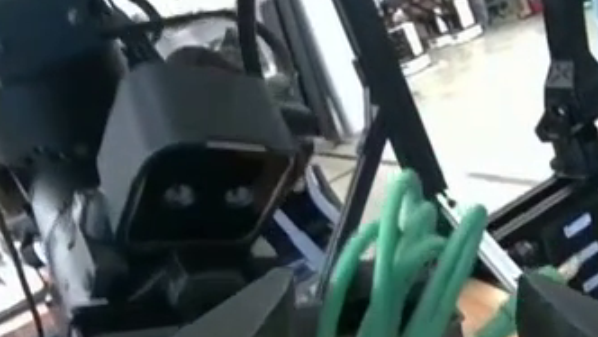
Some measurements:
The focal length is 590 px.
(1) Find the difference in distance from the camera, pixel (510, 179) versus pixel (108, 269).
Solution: The gap is 310.2 cm.
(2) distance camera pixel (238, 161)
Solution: That's 16.5 cm.
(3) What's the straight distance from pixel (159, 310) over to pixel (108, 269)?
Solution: Just about 1.9 cm.
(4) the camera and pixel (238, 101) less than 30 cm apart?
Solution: yes
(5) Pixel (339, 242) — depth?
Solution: Roughly 67.0 cm from the viewpoint.
